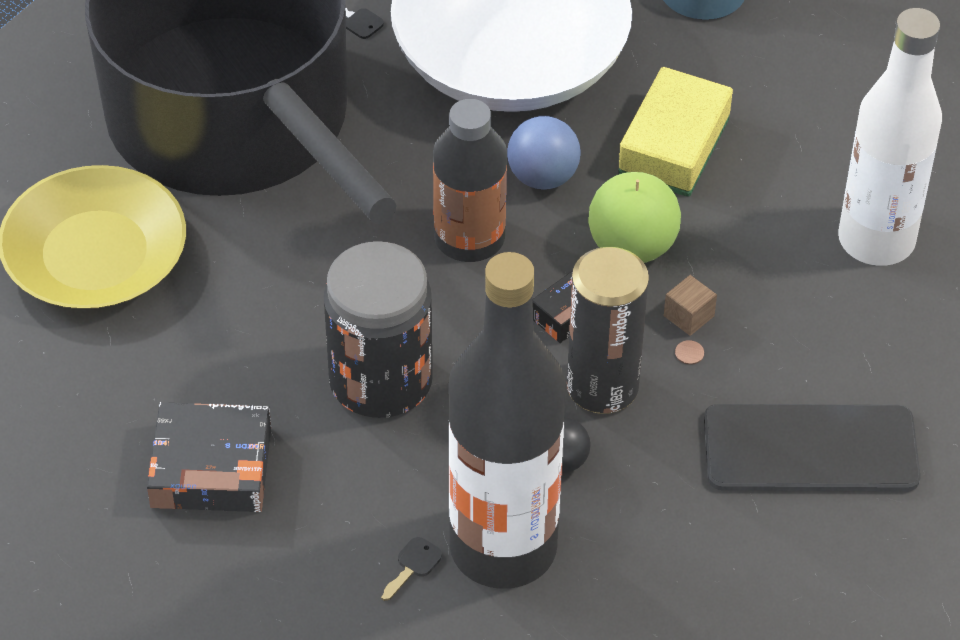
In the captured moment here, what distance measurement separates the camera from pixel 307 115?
6.308ft

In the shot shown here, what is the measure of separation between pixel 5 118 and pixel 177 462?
39.2 centimetres

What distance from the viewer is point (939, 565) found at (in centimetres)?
182.8

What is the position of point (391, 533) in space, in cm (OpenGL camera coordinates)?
(-6.2, -15.1, -184.2)

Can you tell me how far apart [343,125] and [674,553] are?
0.474 metres

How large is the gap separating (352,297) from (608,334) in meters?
0.181

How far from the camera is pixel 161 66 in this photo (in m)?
2.118

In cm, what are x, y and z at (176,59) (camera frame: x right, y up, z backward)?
(-24.7, 21.2, -212.3)

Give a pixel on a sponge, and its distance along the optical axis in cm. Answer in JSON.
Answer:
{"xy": [676, 129], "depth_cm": 203.5}

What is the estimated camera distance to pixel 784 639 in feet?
5.873

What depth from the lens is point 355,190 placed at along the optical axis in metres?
1.860

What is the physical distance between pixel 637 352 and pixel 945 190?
1.096ft

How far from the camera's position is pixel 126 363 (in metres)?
1.935

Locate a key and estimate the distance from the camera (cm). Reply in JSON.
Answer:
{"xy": [363, 23], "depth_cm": 215.1}

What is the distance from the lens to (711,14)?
84.70 inches

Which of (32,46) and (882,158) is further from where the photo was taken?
(32,46)

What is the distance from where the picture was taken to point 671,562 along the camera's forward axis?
182.9 cm

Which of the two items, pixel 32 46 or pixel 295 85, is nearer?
pixel 295 85

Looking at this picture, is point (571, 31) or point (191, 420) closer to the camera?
point (191, 420)
